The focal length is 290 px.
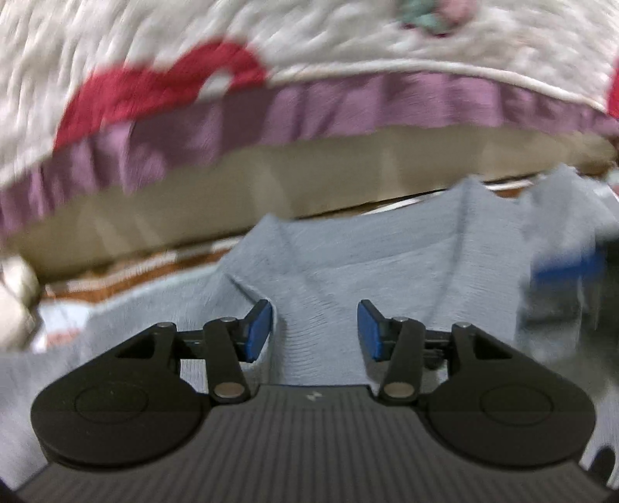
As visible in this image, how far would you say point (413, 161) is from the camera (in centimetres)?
27.5

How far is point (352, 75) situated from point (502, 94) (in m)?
0.160

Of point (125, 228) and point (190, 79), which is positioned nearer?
point (190, 79)

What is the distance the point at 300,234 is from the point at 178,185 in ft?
0.403

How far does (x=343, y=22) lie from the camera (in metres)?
0.174

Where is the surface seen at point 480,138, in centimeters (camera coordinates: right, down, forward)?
(17.9, -10.9, 26.5)

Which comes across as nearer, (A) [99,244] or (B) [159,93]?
(B) [159,93]

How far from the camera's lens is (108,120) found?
17.9cm

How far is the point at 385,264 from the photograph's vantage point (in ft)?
0.700

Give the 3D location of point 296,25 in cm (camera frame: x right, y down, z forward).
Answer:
(-1.3, -15.7, 17.2)

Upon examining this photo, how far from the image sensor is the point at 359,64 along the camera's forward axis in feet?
0.653

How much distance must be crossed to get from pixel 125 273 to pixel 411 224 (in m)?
0.264

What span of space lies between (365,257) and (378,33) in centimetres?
17.9

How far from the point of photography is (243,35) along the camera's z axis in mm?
169

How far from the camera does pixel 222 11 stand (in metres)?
0.153

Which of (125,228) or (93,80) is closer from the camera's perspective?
(93,80)

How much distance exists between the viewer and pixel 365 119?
23.3cm
